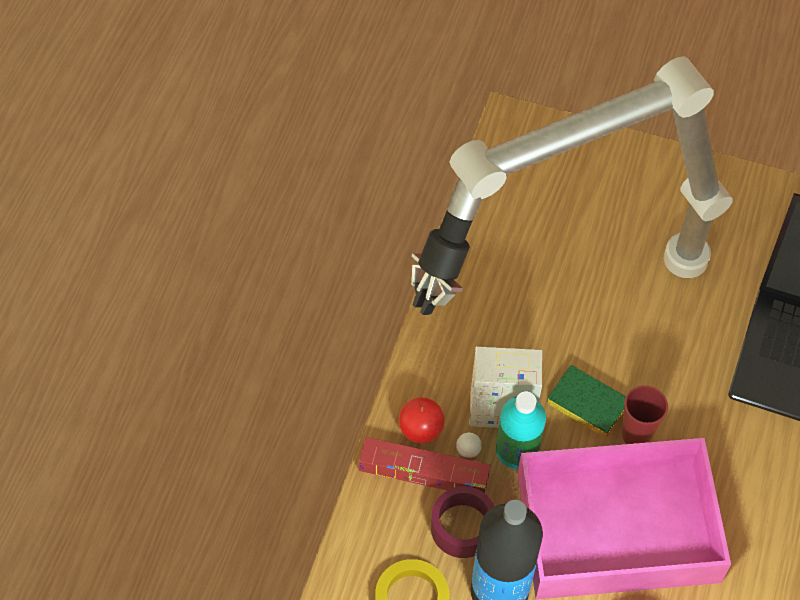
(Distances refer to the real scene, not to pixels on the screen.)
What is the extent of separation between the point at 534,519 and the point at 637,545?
31.6 centimetres

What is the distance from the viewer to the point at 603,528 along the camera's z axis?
2492 millimetres

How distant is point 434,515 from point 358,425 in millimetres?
1064

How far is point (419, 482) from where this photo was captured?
2.521 metres

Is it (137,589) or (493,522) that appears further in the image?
(137,589)

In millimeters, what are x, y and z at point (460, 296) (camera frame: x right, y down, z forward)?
(101, -6, 2700)

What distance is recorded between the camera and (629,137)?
2869 mm

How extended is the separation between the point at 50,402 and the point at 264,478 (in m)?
0.504

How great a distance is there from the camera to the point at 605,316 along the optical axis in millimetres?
2685

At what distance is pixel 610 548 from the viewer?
2476mm

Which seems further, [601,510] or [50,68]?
[50,68]

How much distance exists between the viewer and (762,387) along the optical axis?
2609 mm

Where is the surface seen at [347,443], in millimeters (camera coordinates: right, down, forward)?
(-113, 308, 3482)

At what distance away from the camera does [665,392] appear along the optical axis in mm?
2615

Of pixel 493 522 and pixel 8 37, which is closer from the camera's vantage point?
pixel 493 522

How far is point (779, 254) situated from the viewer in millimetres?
2650

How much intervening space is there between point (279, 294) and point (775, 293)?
4.331 ft
